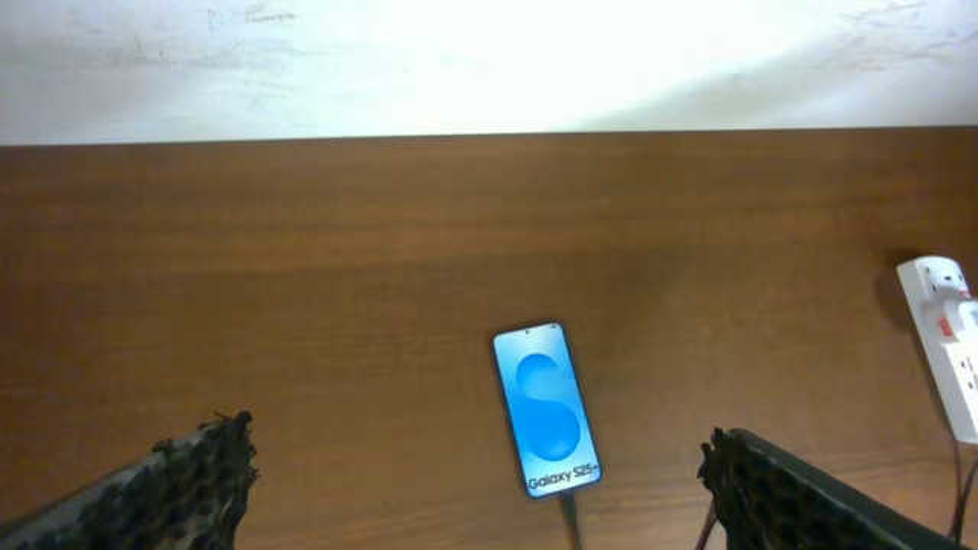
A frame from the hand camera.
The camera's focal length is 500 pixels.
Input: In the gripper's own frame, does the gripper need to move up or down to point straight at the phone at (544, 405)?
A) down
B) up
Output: A)
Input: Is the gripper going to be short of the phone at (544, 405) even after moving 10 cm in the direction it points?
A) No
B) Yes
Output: B)
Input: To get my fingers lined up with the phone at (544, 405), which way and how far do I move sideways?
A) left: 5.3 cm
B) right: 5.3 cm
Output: B)
